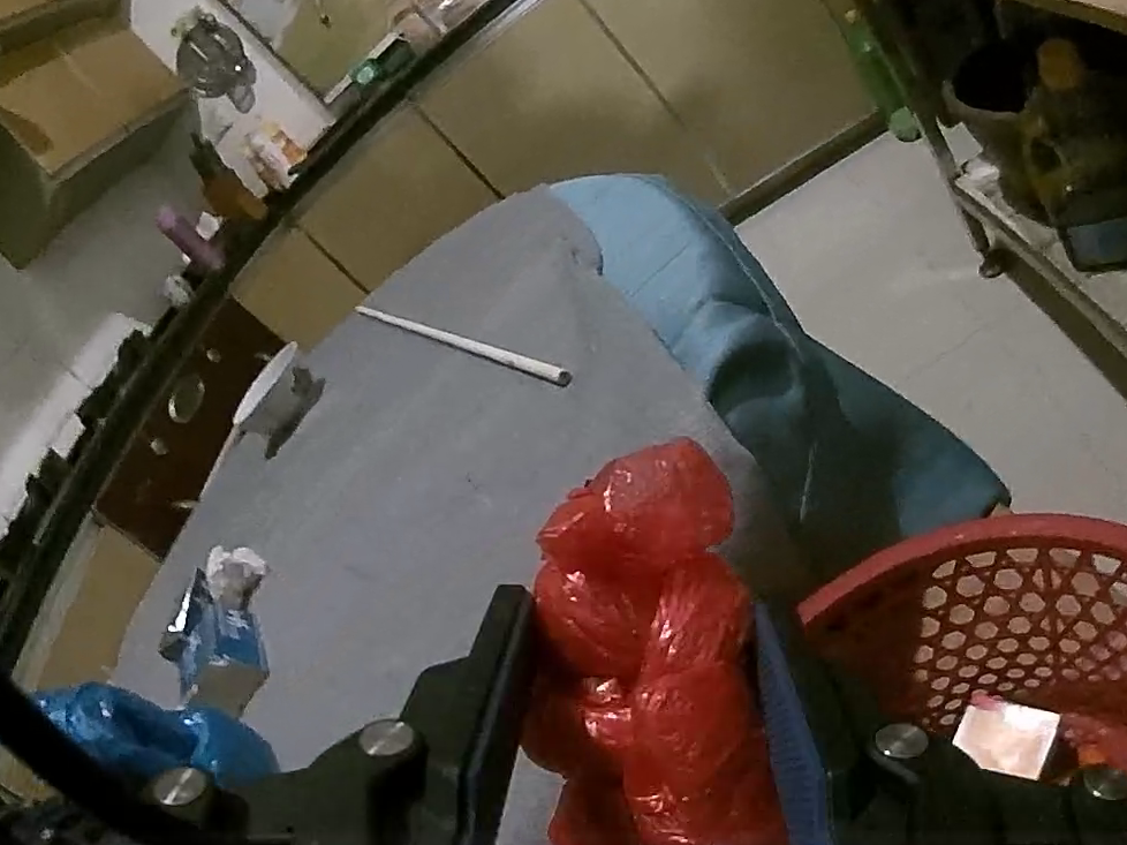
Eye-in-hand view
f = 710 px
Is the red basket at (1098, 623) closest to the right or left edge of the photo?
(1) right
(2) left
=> 1
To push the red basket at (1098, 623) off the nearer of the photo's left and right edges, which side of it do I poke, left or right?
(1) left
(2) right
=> 1
